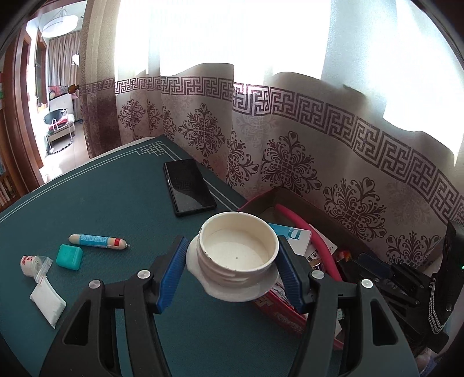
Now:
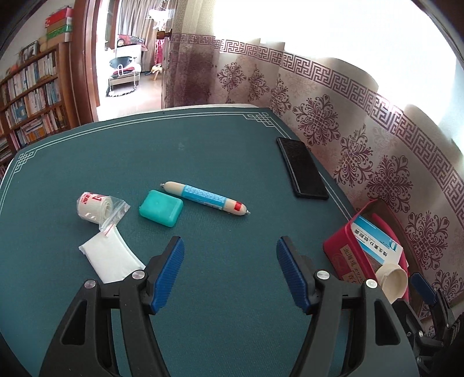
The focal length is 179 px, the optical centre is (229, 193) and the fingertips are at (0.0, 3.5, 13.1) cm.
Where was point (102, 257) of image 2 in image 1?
[42, 301]
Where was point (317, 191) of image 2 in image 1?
[201, 204]
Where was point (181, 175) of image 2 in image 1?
[83, 226]
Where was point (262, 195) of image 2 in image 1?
[144, 225]
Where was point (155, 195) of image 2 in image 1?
[63, 248]
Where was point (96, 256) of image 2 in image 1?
[39, 301]
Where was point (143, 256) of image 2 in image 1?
[65, 296]
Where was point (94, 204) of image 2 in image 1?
[28, 264]
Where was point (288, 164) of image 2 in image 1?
[170, 187]
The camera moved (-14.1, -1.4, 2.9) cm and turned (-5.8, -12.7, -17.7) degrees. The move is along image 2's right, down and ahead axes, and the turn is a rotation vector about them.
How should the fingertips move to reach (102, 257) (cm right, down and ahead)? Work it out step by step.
Match in image 1: (42, 301)
Lens distortion: too large to triangulate
Estimated depth ≈ 15.3 cm
Right of the camera ≈ -14.1 cm
Down from the camera ≈ 7.1 cm
From the fingertips = (right, down, depth) − fingertips = (-14.1, 7.1, 15.3) − (0.0, 3.5, 13.1) = (-14.1, 3.6, 2.2) cm
Would closing now pinch that exact spot? no
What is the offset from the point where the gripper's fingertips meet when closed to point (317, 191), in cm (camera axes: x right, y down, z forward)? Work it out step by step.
Match in image 1: (201, 204)
Lens distortion: too large to triangulate
Estimated depth ≈ 30.1 cm
Right of the camera ≈ 16.3 cm
Down from the camera ≈ -0.5 cm
From the fingertips = (right, down, depth) − fingertips = (16.3, -0.5, 30.1) − (0.0, 3.5, 13.1) = (16.3, -4.0, 17.0) cm
Would closing now pinch that exact spot? no
